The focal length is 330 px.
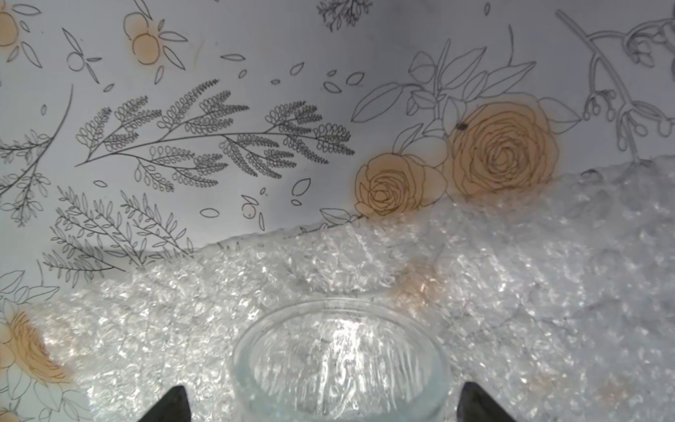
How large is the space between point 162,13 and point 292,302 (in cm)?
11.7

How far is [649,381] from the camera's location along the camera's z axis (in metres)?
0.142

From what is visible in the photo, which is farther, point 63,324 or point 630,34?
point 63,324

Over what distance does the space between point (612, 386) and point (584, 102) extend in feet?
0.361

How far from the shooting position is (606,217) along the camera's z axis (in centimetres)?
12.9

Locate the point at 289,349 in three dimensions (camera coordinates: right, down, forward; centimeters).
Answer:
(-2.2, 5.8, 14.4)

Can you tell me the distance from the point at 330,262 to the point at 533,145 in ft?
0.283

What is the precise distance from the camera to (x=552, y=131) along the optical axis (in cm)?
12.4

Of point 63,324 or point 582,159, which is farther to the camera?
point 63,324

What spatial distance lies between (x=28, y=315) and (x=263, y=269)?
0.390 feet

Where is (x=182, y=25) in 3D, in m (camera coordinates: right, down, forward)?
(-0.058, -0.064, 0.120)

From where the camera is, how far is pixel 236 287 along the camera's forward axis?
0.461ft

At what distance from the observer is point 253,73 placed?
0.123 m

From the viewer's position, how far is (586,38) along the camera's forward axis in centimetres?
11.7

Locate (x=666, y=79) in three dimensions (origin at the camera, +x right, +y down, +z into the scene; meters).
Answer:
(0.112, -0.042, 0.119)

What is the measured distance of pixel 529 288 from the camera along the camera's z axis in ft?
0.445

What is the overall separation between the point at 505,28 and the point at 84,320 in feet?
0.685

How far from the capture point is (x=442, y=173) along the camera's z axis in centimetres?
12.8

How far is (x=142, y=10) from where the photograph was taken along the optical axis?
0.120 meters

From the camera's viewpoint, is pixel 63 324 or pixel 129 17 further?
pixel 63 324

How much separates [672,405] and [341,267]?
0.148 meters
